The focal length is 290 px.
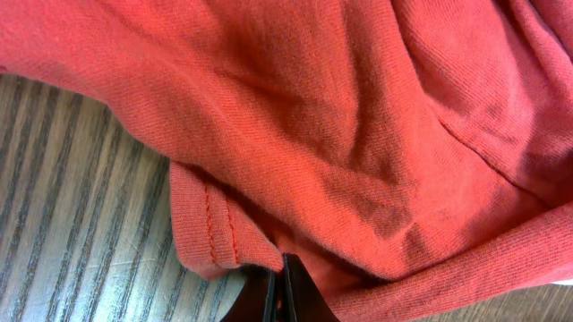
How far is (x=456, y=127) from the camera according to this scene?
0.333ft

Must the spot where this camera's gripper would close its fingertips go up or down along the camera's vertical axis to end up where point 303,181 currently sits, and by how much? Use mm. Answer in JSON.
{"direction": "up", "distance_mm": 28}

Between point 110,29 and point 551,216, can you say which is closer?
point 110,29

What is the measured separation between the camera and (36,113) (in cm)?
7.8

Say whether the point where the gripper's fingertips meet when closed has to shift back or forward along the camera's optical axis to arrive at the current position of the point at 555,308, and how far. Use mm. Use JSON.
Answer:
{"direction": "forward", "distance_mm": 31}

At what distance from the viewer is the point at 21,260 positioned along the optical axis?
0.083 metres

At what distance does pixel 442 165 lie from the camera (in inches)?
3.89

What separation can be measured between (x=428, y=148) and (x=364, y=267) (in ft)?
0.150

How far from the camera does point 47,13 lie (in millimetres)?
71

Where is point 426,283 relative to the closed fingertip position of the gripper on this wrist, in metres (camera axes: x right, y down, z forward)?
(0.052, 0.010, 0.010)

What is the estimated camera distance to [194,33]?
0.081 metres

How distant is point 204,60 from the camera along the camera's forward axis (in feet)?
0.274

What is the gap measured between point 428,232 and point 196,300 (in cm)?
8.3

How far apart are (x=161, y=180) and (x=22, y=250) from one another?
1.70 inches

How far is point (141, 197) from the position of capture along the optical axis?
0.086 metres

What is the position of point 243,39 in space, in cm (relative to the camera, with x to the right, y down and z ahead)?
(-1.2, -3.4, 8.2)

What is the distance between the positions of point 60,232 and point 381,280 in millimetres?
105

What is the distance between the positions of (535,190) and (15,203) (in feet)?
0.575

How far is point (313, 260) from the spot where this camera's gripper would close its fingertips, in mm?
12

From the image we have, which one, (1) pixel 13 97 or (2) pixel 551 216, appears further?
(2) pixel 551 216

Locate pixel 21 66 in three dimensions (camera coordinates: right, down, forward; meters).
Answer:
(-0.065, -0.023, 0.071)

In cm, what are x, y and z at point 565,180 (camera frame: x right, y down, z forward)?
(10.9, 0.8, 11.2)

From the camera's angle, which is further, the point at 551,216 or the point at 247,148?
the point at 551,216

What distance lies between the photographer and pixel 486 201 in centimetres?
10.9

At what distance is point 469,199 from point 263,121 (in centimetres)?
8.2
